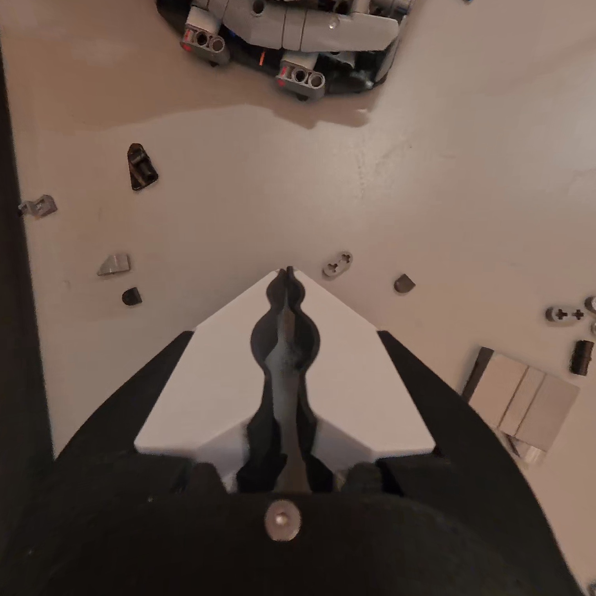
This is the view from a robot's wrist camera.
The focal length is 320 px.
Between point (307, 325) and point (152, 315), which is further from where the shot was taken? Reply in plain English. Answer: Looks like point (152, 315).
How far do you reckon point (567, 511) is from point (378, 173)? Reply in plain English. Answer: Best guess: 18.1 cm.
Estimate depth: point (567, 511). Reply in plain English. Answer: Maybe 14.9 cm.
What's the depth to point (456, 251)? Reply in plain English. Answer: That's 15.6 cm.
